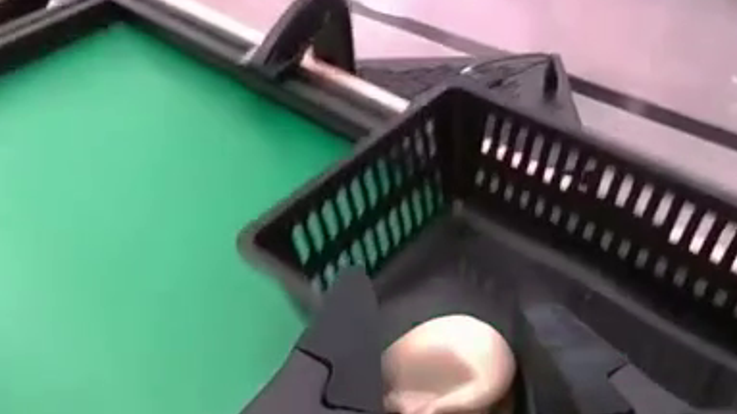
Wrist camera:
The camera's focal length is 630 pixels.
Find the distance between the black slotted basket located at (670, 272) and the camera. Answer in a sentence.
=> Measured from the camera, the black slotted basket located at (670, 272) is 21.0 centimeters away.
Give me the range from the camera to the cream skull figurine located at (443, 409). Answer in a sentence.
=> Judging by eye, the cream skull figurine located at (443, 409) is 8.5 centimeters from the camera.
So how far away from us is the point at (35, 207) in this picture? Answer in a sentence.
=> From the lens, the point at (35, 207) is about 29.2 centimeters away.
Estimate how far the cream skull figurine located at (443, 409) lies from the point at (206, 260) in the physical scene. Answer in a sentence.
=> The vector from the point at (206, 260) to the cream skull figurine located at (443, 409) has a length of 19.2 centimeters.
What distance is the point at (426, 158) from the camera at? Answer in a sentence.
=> The distance between the lens and the point at (426, 158) is 23.6 centimeters.
